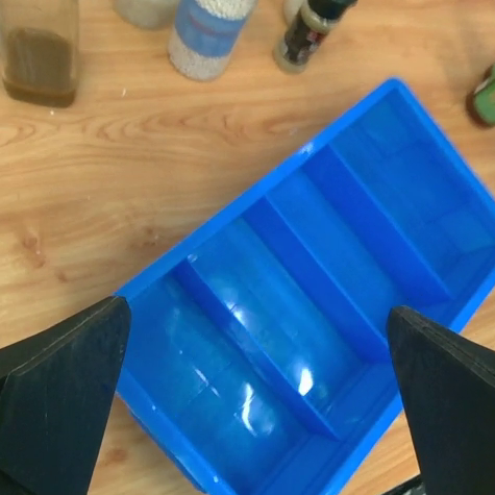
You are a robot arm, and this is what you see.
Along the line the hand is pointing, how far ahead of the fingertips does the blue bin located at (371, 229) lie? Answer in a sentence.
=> The axial distance from the jaws to the blue bin is 21.1 centimeters.
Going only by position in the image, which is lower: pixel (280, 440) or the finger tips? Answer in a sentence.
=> Pixel (280, 440) is lower in the image.
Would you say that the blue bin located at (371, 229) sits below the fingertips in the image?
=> No.
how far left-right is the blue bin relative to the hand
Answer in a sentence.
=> For the fingers to line up with the blue bin, the hand should shift 10.4 centimeters to the right.
